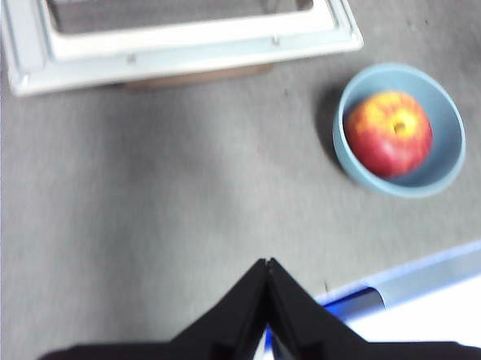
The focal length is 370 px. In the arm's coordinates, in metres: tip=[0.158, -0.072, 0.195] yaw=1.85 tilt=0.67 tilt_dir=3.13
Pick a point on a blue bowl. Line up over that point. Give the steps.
Blue bowl: pixel (438, 171)
Going straight down, the gripper lands at: (217, 294)
Error right in the image ≈ 0.184 m
Error up in the image ≈ 0.103 m
Image right, in the arm's axes = (cos(yaw), sin(yaw)) = (cos(1.85), sin(1.85)) = (-0.276, 0.961)
Image up, in the arm's axes = (-sin(yaw), cos(yaw)) = (-0.961, -0.276)
Move = error right × image right + error up × image up = 0.184 × (-0.276, 0.961) + 0.103 × (-0.961, -0.276) = (-0.150, 0.148) m
New position = tip + move = (0.158, -0.072) + (-0.150, 0.148) = (0.008, 0.076) m
Distance to move = √((-0.150)² + 0.148²) = 0.211 m
Already lined up (within 0.02 m)? 0.211 ≥ 0.02, so no
